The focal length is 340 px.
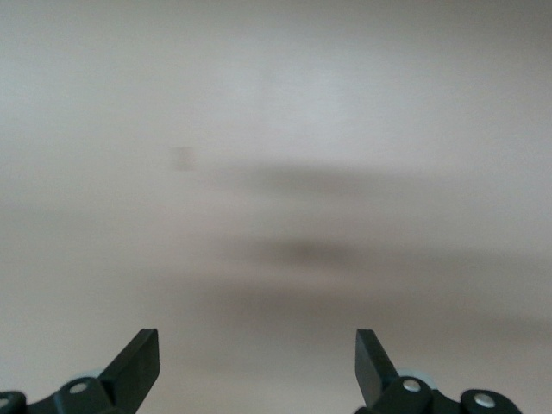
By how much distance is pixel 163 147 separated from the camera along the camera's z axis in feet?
1.358

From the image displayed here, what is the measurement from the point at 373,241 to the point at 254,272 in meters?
0.156

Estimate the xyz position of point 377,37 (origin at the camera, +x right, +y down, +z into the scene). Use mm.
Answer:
(106, -187, 358)

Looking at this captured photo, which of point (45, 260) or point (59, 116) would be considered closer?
point (59, 116)

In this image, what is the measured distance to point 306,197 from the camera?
40.7 centimetres

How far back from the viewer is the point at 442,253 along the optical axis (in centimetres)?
40.3

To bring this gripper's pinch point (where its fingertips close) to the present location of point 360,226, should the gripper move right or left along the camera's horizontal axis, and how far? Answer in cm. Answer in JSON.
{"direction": "right", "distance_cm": 11.0}

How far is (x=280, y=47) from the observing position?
0.372m

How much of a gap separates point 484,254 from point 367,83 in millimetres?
245

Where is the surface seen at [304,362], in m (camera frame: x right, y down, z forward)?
(0.035, 0.210, 0.460)

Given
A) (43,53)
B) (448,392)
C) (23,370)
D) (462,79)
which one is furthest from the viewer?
(23,370)

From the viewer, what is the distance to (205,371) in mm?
482

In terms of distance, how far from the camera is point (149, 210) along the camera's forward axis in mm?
436

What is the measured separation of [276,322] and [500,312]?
0.282 metres

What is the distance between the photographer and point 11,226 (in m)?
0.465

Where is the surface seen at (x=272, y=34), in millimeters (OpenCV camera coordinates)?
(-7, -196, 370)

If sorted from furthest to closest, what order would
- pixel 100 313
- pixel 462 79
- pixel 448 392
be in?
pixel 100 313 > pixel 448 392 > pixel 462 79

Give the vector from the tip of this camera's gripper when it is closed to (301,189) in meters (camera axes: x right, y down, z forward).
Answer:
(0.038, -0.088, 0.241)

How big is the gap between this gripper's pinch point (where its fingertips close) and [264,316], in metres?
0.298

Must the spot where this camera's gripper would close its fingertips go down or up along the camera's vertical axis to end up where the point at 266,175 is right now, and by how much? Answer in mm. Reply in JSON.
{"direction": "up", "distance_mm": 105}

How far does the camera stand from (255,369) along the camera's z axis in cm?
47.2

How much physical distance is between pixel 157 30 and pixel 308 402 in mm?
523

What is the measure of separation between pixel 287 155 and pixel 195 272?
0.653 ft

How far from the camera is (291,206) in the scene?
412 mm

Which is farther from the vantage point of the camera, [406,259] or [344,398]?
[344,398]

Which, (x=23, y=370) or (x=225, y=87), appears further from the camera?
(x=23, y=370)

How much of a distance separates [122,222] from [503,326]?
0.506 metres
